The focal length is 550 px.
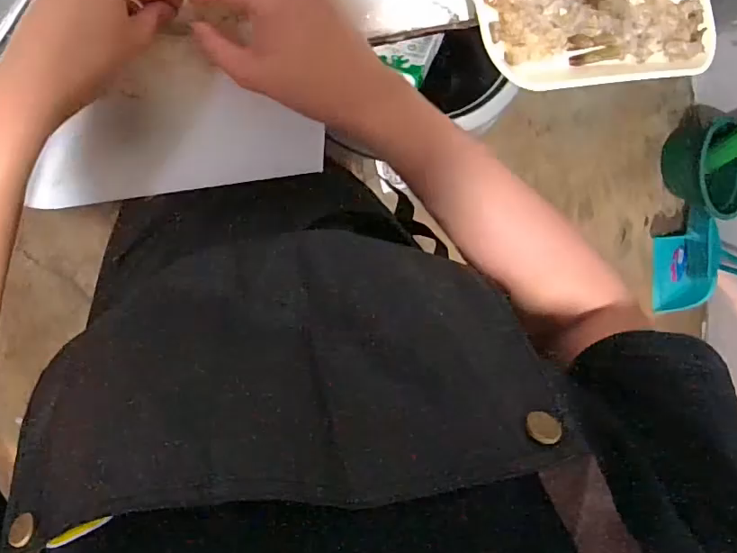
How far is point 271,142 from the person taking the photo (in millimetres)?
339

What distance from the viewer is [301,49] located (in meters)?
0.279

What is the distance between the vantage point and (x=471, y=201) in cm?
31.8

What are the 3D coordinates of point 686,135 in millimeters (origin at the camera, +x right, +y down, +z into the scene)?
(1071, -400, 1543)

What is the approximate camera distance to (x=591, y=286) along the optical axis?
0.329 metres

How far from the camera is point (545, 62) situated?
14.85 inches

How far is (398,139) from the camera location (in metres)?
0.307

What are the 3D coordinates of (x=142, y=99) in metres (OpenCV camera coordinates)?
(-0.139, -0.111, 0.312)

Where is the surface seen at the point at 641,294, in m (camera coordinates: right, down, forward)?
(0.877, 0.077, 1.599)

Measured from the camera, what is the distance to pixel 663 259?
1.597 metres

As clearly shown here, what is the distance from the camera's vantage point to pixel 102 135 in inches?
12.23

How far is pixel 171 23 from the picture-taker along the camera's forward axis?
297mm
